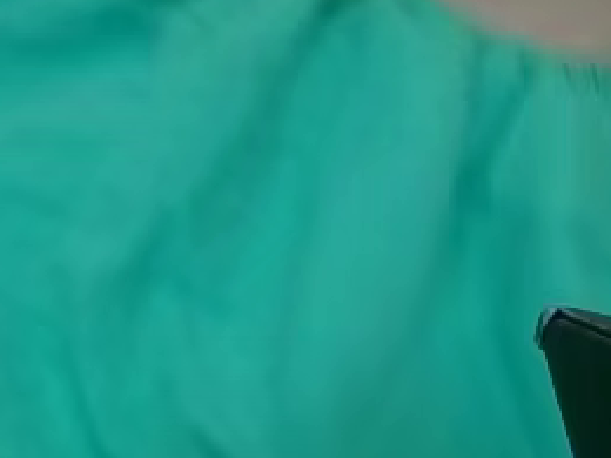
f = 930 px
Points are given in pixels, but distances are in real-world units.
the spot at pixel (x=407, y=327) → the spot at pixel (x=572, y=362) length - 9.8 cm
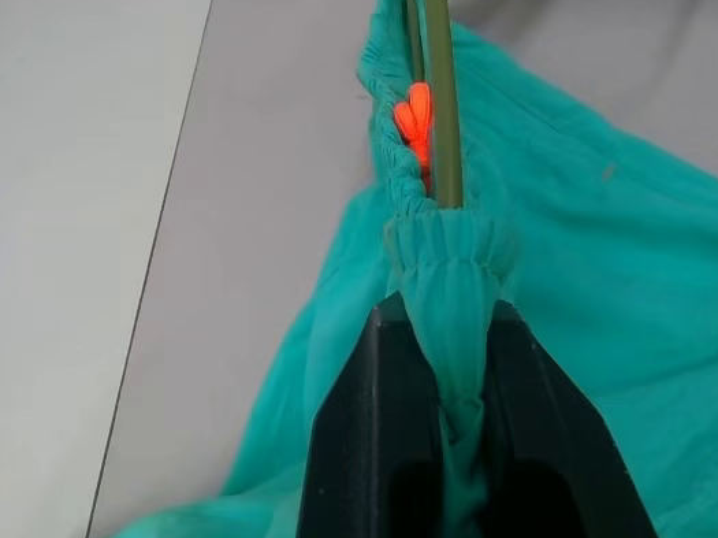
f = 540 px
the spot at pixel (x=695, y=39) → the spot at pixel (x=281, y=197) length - 26.6 cm
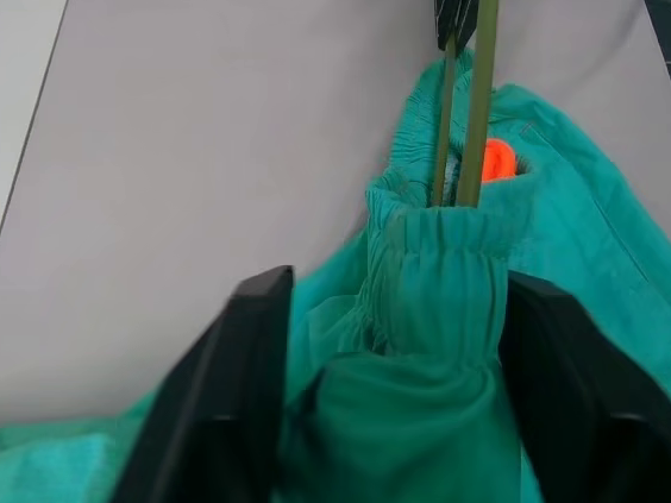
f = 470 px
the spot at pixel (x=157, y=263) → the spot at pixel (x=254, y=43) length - 14.4 cm
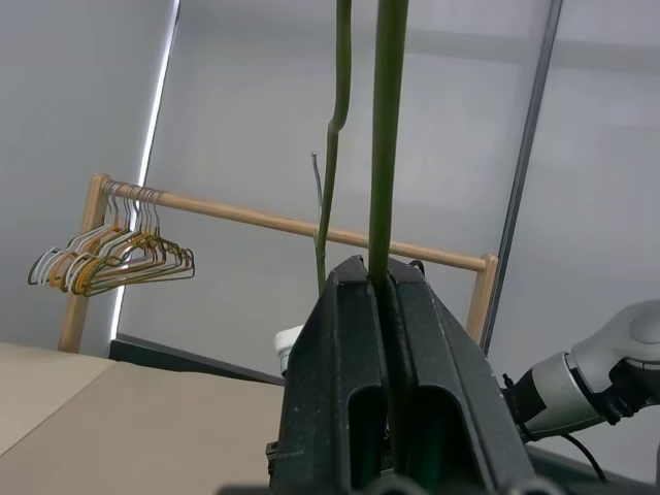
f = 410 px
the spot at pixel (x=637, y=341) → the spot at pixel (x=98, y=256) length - 73.2 cm
